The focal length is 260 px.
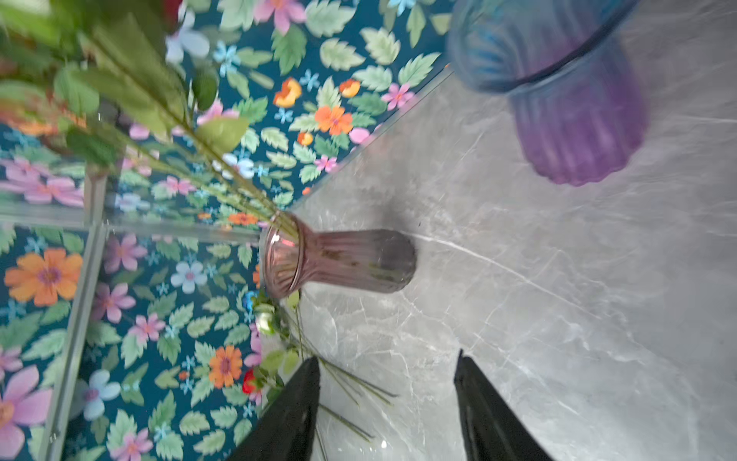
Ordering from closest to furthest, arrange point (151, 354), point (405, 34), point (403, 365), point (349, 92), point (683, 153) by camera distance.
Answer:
point (683, 153) < point (405, 34) < point (403, 365) < point (349, 92) < point (151, 354)

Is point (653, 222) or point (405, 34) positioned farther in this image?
point (405, 34)

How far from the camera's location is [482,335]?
0.35m

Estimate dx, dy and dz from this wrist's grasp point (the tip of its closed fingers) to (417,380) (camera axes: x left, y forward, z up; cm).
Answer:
(-5.9, 30.8, -17.6)

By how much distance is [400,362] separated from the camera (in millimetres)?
431

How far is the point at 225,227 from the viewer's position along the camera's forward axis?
872 millimetres

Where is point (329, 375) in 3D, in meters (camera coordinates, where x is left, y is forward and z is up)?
(0.109, 0.551, -0.302)

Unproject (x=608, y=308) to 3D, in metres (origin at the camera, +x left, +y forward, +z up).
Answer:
(-0.234, 0.264, -0.081)

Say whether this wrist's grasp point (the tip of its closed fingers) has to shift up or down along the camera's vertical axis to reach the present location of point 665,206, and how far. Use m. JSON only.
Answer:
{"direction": "up", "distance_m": 0.066}

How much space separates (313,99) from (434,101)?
0.713 ft

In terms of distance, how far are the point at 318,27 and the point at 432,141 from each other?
0.23 meters

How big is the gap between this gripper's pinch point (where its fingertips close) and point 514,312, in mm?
288

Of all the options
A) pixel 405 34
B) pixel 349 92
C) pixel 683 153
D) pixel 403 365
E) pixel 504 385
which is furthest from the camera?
pixel 349 92

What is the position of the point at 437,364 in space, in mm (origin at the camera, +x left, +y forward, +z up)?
(-86, 384, -195)

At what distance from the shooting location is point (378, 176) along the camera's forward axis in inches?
20.80

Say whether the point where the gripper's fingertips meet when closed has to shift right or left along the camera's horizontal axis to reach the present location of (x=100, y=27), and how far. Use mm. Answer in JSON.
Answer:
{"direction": "left", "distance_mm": 183}

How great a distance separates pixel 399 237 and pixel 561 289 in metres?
0.23

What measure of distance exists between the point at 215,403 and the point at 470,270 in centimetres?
82.1

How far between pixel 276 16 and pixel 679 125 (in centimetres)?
46.6

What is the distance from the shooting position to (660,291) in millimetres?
241

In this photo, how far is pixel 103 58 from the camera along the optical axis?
17.3cm

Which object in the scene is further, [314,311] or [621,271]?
[314,311]

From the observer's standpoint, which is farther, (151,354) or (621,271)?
(151,354)

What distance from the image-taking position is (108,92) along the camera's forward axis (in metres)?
0.19

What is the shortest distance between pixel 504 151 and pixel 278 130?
0.41 meters

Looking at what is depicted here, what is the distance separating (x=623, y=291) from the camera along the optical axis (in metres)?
0.26

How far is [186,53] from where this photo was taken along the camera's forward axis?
36.2 centimetres
